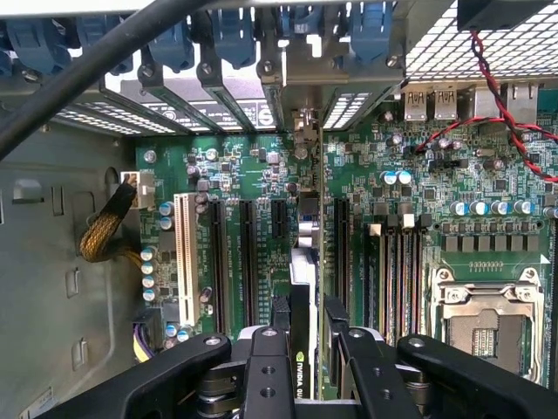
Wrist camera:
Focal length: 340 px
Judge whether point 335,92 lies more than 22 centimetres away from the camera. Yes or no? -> No.
